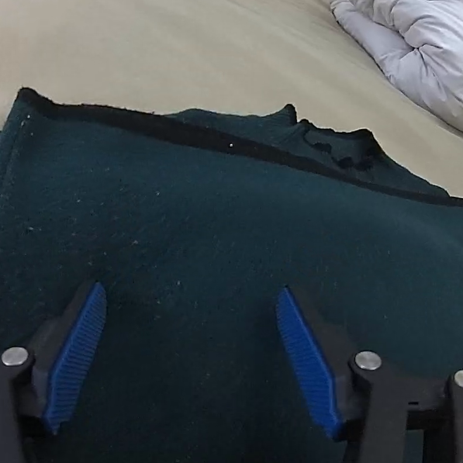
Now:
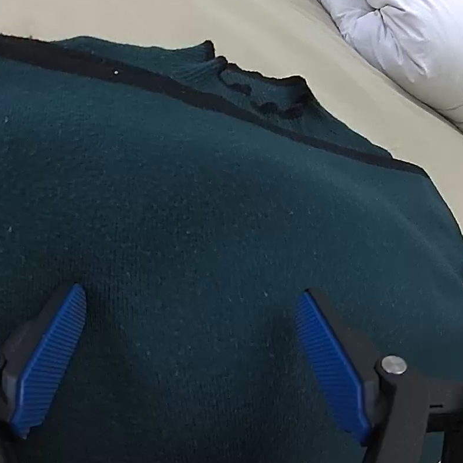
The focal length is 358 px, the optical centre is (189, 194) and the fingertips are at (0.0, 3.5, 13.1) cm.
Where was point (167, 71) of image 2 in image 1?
[267, 139]
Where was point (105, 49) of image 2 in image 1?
[215, 121]
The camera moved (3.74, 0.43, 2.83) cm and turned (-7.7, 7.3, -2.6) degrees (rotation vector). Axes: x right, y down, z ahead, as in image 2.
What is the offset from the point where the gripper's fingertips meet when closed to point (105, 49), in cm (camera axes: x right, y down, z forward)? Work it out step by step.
Match in image 1: (215, 121)
Lens distortion: too large to triangulate
Estimated depth ≈ 18.1 cm
Right of the camera ≈ -4.6 cm
Down from the camera ≈ -8.0 cm
From the fingertips = (right, down, depth) − fingertips = (-4.6, -8.0, 18.1) − (0.0, 3.5, 13.1) = (-4.6, -11.5, 5.0) cm
Between the fingers? no
